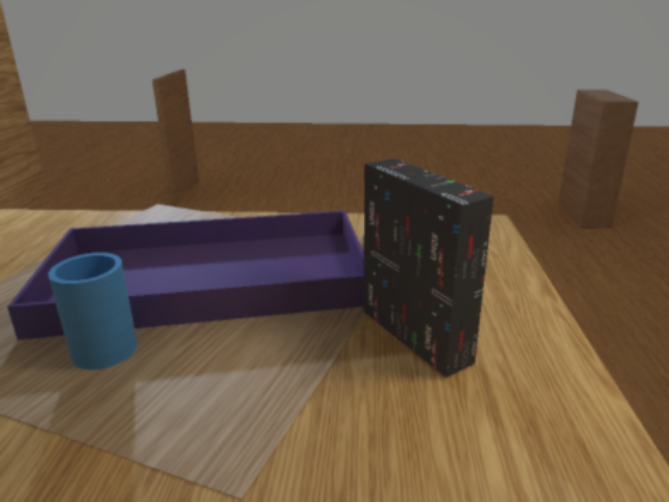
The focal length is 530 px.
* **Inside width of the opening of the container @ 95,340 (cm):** 4.8
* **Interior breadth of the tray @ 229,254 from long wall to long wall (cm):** 18.1
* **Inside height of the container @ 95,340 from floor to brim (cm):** 8.5
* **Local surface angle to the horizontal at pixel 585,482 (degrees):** 0
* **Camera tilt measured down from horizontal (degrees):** 26
